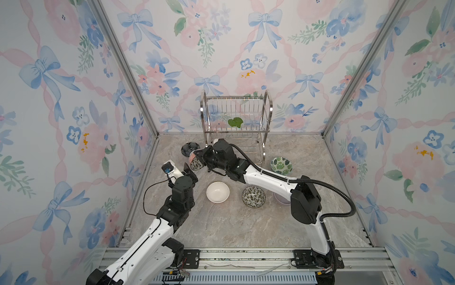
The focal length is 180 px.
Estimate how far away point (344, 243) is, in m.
0.799
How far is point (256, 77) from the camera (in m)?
0.964
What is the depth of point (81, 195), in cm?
63.3
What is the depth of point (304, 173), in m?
1.036
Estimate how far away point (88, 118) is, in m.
0.662
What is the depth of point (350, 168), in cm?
100.8
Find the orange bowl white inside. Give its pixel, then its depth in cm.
(218, 192), 93.1 cm
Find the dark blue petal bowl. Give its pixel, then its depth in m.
(189, 146), 1.108 m
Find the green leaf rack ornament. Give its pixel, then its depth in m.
(236, 121), 0.903 m
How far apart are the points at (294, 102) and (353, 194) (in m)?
0.617
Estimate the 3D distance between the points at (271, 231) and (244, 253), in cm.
15.7
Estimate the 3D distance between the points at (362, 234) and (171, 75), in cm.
123.2
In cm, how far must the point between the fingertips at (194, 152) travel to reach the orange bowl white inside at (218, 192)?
26.2
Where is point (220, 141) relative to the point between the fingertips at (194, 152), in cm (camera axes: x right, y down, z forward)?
12.6, -3.9, -14.7
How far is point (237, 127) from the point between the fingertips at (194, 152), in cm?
24.2
